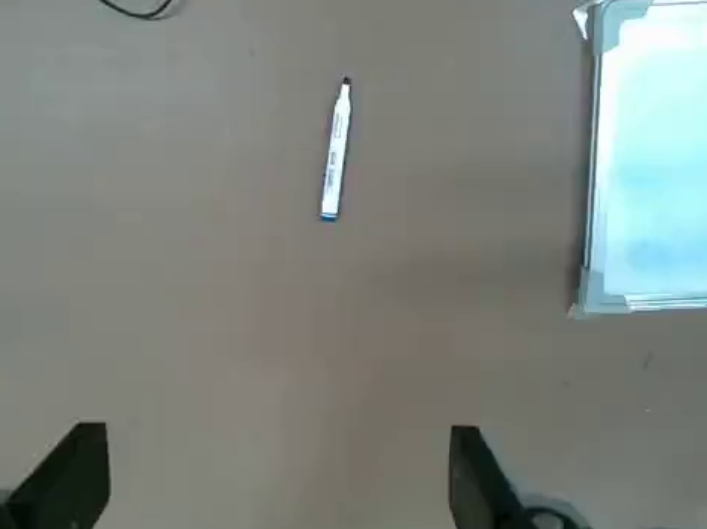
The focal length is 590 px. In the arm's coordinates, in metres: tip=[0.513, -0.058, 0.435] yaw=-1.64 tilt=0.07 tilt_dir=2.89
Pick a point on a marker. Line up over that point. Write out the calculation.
Marker: at (342, 109)
Going straight down, the gripper lands at: (317, 210)
Gap right in the picture ≈ 0.025 m
Gap up in the picture ≈ 0.099 m
Picture right, in the arm's axes = (cos(yaw), sin(yaw)) = (cos(-1.64), sin(-1.64)) = (-0.069, -0.998)
Picture up, in the arm's axes = (-sin(yaw), cos(yaw)) = (0.998, -0.069)
Move = gap right * picture right + gap up * picture up = 0.025 * (-0.069, -0.998) + 0.099 * (0.998, -0.069) = (0.097, -0.032) m
Target = tip + move = (0.513, -0.058) + (0.097, -0.032) = (0.610, -0.090) m
Length of the move = sqrt(0.097^2 + (-0.032)^2) = 0.102 m
Lined up already (within 0.02 m)? 0.102 >= 0.02, so no
